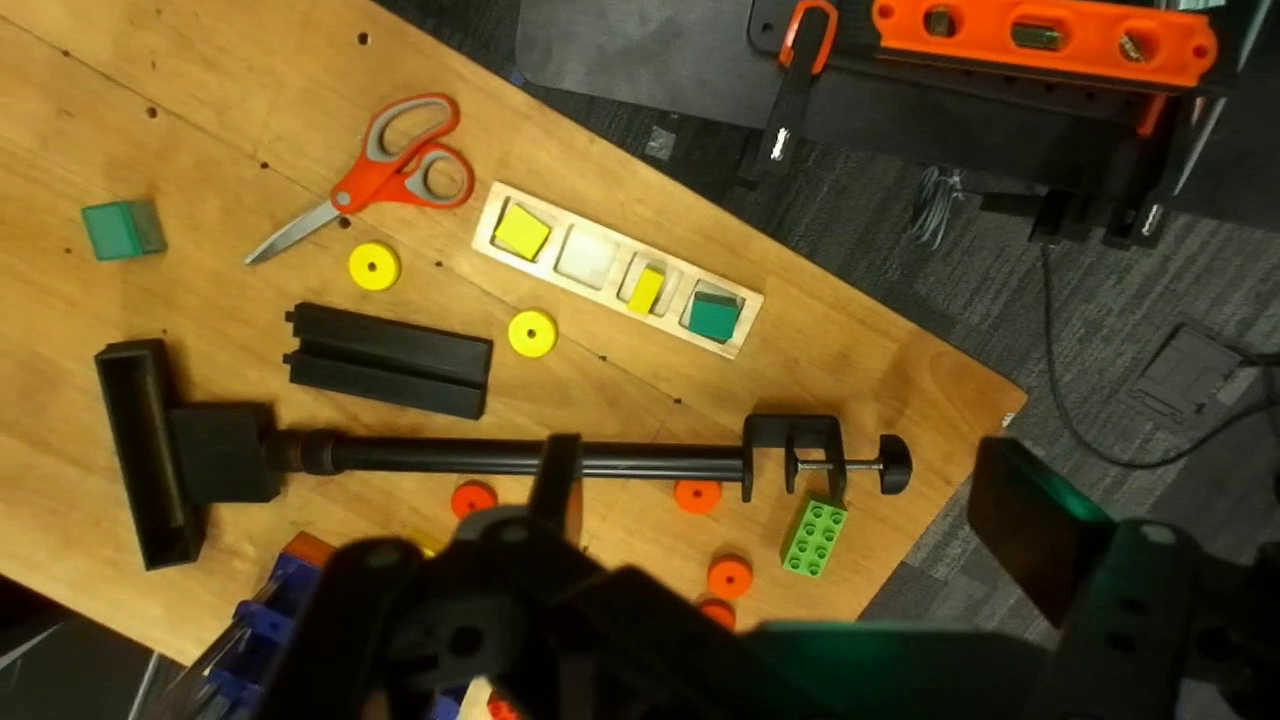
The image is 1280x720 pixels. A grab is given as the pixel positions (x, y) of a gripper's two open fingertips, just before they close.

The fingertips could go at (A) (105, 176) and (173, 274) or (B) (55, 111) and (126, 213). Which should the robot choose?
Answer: A

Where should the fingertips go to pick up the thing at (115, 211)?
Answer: [[120, 190], [140, 268]]

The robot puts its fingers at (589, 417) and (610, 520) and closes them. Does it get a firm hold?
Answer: No

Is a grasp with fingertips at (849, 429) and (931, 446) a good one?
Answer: Yes

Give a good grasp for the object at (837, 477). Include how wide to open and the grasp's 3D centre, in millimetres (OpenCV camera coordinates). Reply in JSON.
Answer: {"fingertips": [[773, 485], [781, 401]], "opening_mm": 69, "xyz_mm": [103, 62, 565]}

